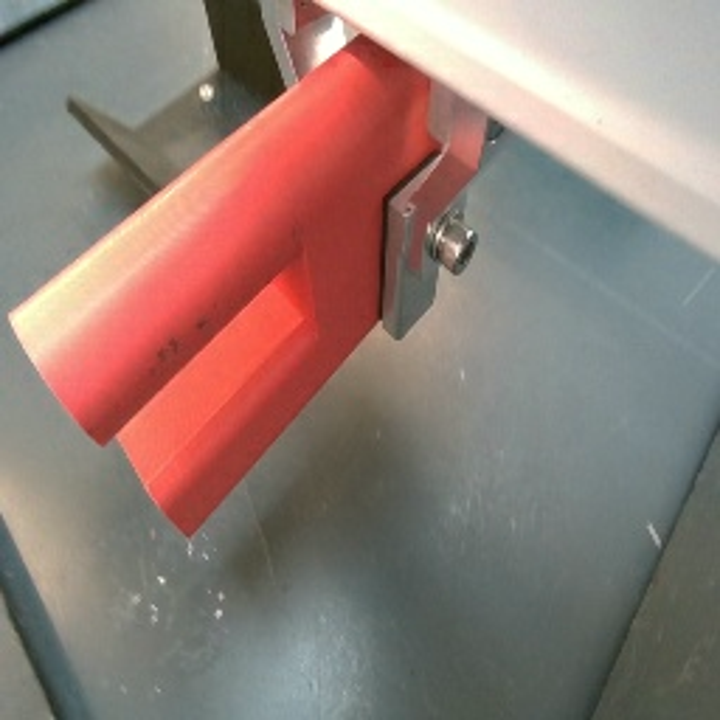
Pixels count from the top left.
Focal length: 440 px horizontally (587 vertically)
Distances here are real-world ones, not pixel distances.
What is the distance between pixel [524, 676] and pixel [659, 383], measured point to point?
around 11.4 cm
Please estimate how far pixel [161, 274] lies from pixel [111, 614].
around 12.5 cm
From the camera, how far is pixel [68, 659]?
around 15.6 cm
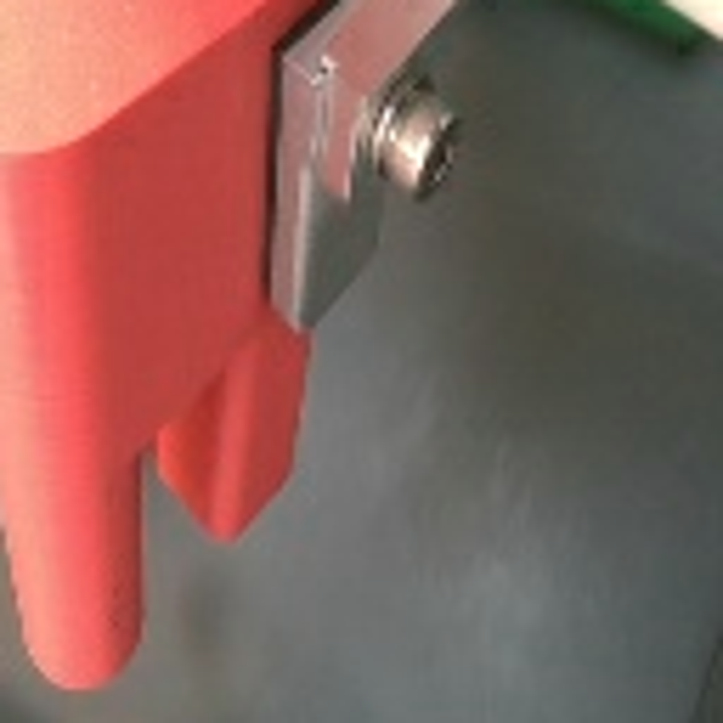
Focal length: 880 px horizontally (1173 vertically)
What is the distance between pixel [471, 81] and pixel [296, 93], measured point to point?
around 27.8 cm
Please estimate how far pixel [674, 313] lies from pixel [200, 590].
around 20.8 cm
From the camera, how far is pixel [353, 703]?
around 36.3 cm
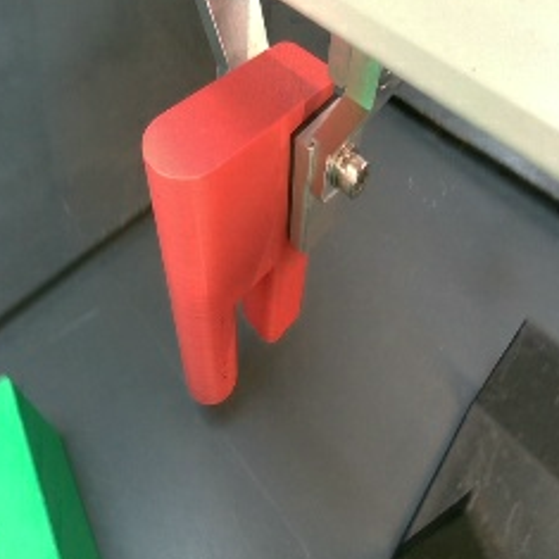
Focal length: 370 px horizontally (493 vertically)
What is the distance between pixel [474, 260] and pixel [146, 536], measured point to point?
around 23.0 cm
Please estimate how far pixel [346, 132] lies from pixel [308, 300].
around 12.3 cm
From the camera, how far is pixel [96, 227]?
around 23.0 cm
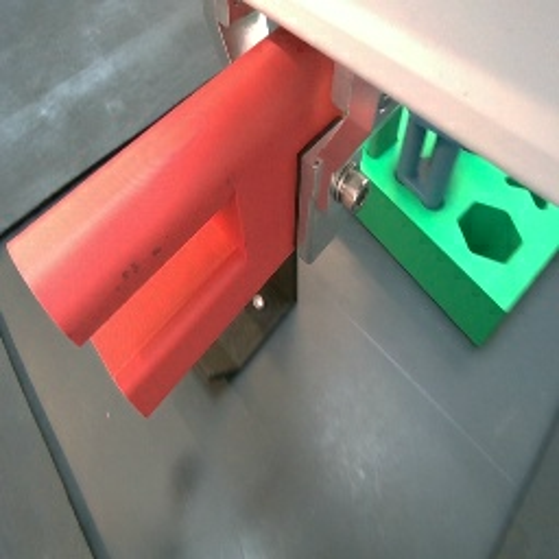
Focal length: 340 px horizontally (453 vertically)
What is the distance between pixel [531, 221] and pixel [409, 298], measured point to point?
around 11.4 cm
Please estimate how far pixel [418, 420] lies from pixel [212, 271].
around 22.8 cm
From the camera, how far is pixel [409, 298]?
around 33.0 cm
